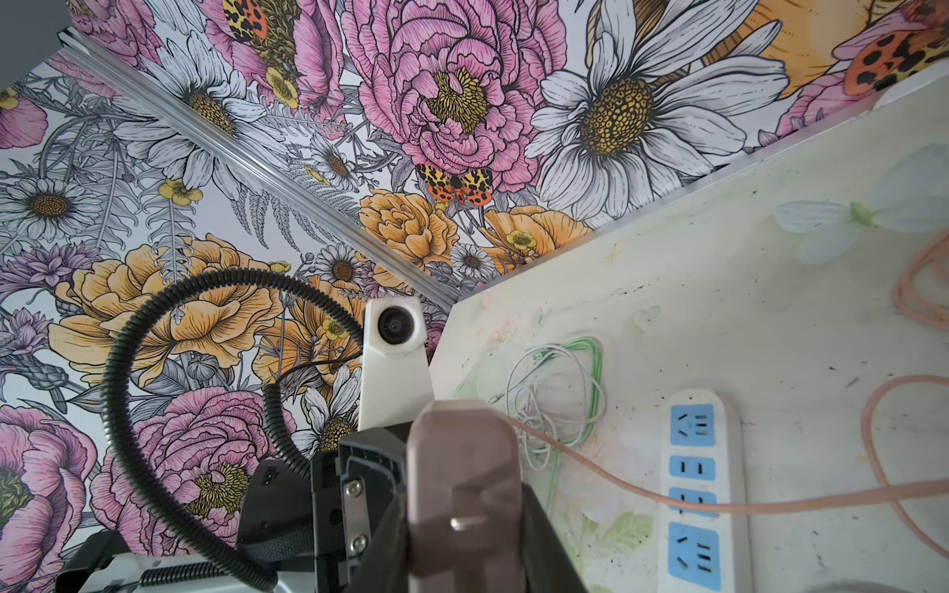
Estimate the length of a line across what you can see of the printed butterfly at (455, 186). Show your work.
True size ≈ 13.2 cm
Opposite edges: (427, 184), (491, 189)
Apparent size = √((491 - 427)² + (189 - 184)²) = 64 px
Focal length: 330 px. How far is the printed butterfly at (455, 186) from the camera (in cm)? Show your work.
Distance = focal length × true size / apparent size = 330 × 13.2 / 64 = 68.1 cm
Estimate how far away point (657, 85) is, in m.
0.40
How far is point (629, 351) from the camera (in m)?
0.40
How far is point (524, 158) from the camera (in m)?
0.54
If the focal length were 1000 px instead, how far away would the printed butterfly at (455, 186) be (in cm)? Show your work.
Distance = focal length × true size / apparent size = 1000 × 13.2 / 64 = 206.2 cm
